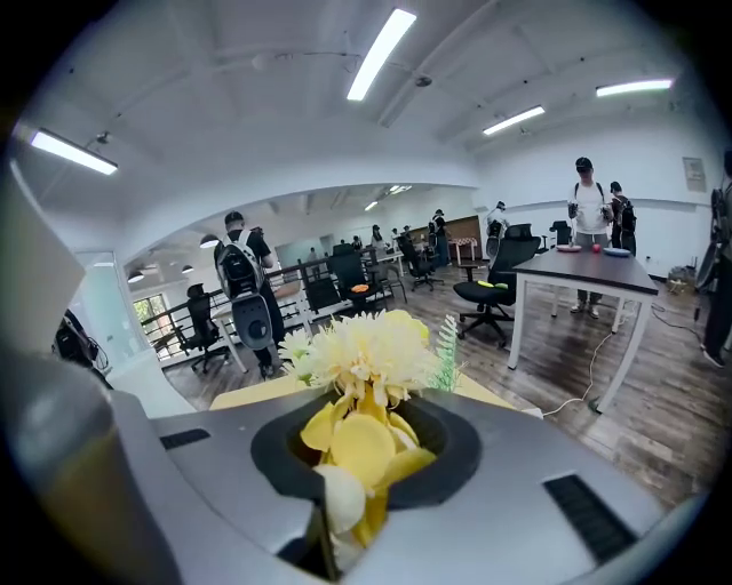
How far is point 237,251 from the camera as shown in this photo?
4.060 feet

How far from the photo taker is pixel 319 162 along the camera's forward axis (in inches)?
105.22

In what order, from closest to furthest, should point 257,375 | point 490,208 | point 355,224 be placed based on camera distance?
point 257,375 < point 490,208 < point 355,224

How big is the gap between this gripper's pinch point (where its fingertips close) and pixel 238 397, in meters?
0.540

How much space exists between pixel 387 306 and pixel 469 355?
5.408 feet

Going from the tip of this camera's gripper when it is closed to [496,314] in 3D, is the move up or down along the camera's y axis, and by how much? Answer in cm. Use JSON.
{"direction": "down", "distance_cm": 15.2}

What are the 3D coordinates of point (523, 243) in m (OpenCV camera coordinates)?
(1.599, -0.538, 1.423)

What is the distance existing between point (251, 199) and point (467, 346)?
3706 mm

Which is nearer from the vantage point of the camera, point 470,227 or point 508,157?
point 508,157

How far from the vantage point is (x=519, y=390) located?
0.878 metres

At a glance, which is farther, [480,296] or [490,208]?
[490,208]

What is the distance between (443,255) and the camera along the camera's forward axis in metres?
5.317

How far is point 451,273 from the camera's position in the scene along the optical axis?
4.246 m

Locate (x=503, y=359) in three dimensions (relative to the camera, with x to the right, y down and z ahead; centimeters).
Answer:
(112.9, 53.8, 120.2)

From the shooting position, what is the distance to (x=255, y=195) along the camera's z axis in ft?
7.815

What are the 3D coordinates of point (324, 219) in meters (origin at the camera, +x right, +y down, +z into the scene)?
(-1.632, -2.725, 5.860)

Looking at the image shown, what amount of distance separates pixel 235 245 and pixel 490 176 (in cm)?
593.5

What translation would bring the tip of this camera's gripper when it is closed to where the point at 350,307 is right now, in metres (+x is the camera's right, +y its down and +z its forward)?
(-0.340, 0.175, 3.038)

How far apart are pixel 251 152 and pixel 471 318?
434.7cm

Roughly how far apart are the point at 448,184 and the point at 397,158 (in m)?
1.589

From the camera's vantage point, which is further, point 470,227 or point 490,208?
point 470,227

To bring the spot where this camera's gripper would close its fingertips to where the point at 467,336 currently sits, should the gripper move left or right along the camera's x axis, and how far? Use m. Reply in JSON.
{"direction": "right", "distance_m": 1.030}

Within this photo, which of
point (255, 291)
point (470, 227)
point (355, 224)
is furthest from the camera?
point (355, 224)

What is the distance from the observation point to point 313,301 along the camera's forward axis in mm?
3160

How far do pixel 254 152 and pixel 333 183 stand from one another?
1552 mm

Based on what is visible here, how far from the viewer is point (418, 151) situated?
3.352m

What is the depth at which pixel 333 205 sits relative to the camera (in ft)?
18.992
